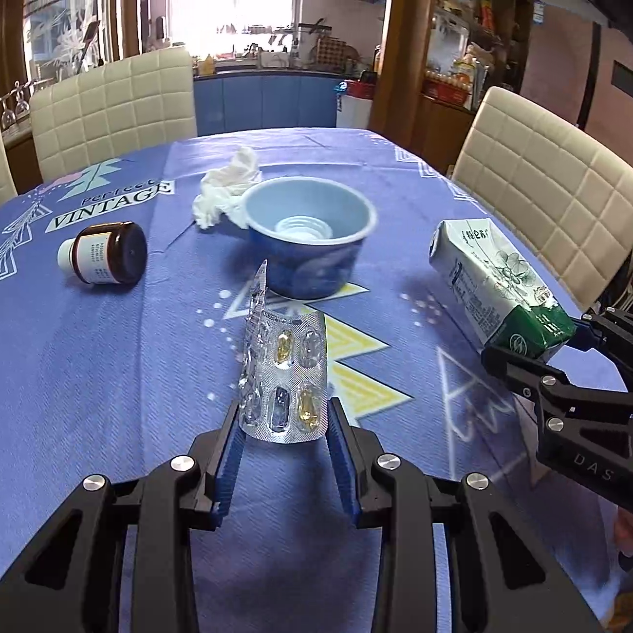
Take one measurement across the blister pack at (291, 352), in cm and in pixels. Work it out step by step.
Physical span ~ 3.8 cm
Edge pixels: (242, 352), (325, 352)
Apparent span = 325 - 242 = 83 px
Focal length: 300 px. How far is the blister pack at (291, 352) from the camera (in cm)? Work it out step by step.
Depth = focal length * physical span / apparent span = 300 * 3.8 / 83 = 13.7 cm
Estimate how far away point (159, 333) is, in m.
0.17
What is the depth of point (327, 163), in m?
0.34
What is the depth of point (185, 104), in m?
0.48
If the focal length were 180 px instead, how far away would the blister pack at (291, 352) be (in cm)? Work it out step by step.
Depth = focal length * physical span / apparent span = 180 * 3.8 / 83 = 8.2 cm
